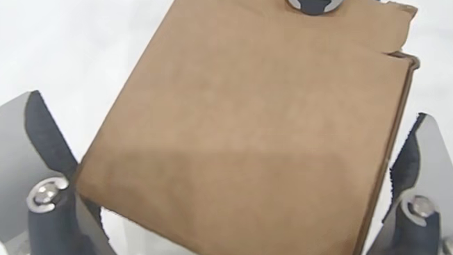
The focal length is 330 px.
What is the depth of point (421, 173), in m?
0.093
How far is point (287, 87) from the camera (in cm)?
10.3
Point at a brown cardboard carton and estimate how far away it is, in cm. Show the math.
Pixel: (247, 137)
Edges: (128, 81), (386, 163)
Span in pixels = √((386 − 128)² + (163 − 81)²) = 271 px
Physical span ≈ 8.3 cm
Distance = focal length × physical span / span in pixels = 330 × 8.3 / 271 = 10.1 cm
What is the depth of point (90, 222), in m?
0.081
